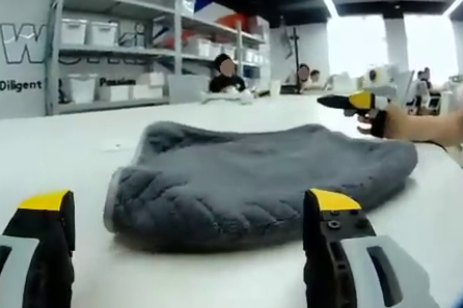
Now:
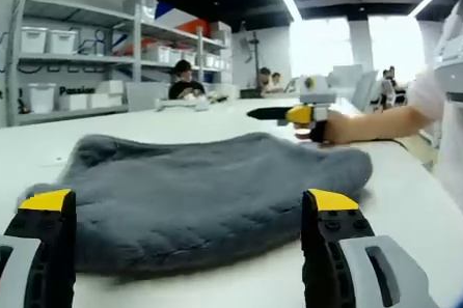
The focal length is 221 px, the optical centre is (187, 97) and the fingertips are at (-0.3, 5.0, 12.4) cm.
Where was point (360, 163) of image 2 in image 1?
[406, 155]
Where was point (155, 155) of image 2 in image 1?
[220, 142]
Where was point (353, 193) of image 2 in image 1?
[399, 181]
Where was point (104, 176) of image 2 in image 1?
[174, 162]
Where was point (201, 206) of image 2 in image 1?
[266, 191]
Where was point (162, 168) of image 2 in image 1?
[228, 155]
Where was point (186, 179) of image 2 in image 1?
[250, 166]
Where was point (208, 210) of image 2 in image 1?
[271, 194]
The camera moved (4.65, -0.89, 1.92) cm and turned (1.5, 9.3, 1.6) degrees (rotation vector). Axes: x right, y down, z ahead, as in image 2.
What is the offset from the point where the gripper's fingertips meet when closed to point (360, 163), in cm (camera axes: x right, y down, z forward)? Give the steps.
Same point in image 1: (406, 155)
Lens distortion: too large to triangulate
Estimated depth: about 17.6 cm
Right of the camera: about 18.7 cm
Down from the camera: about 7.2 cm
From the fingertips = (right, down, depth) - fingertips = (18.7, 7.2, 17.6) - (-0.3, 5.0, 12.4) = (19.0, 2.2, 5.2) cm
If I closed now, would that point be between the fingertips? no
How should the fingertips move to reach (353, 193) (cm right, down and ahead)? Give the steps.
Same point in image 1: (399, 181)
Lens distortion: too large to triangulate
Estimated depth: about 16.0 cm
Right of the camera: about 16.8 cm
Down from the camera: about 9.7 cm
From the fingertips = (right, down, depth) - fingertips = (16.8, 9.7, 16.0) - (-0.3, 5.0, 12.4) = (17.1, 4.7, 3.6) cm
If I closed now, would that point be between the fingertips? no
